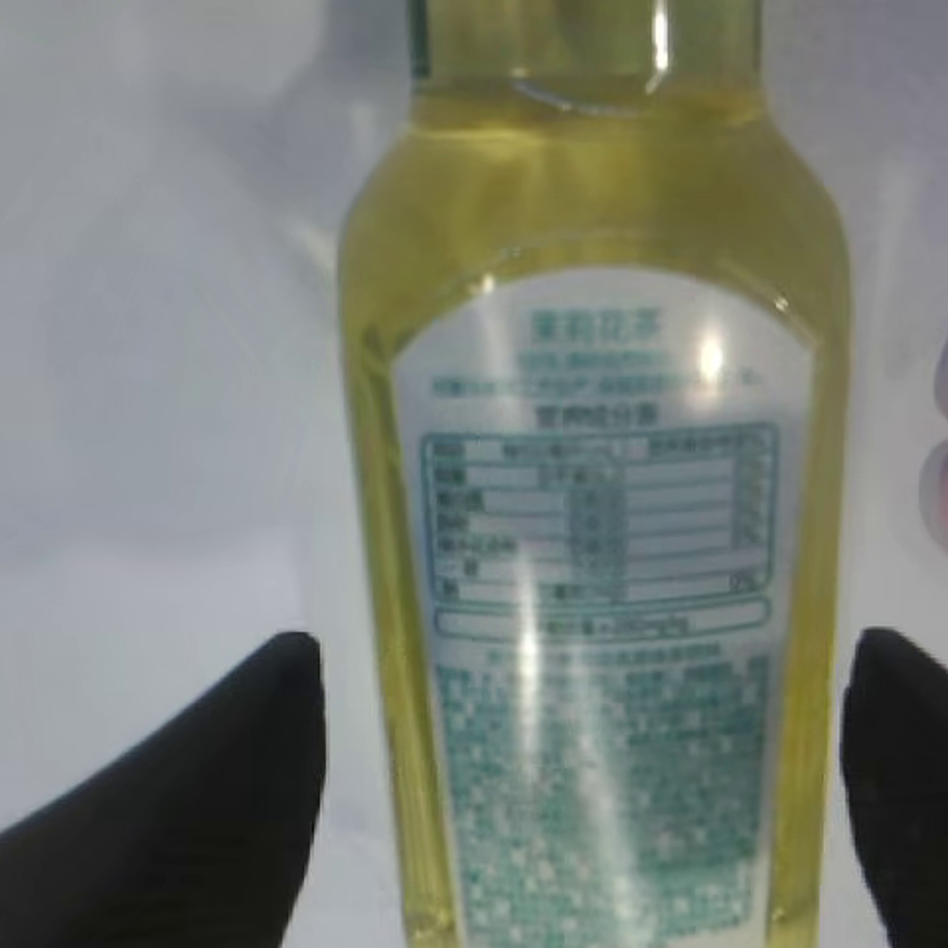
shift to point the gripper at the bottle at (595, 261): right by 0.000 metres; up by 0.058 metres
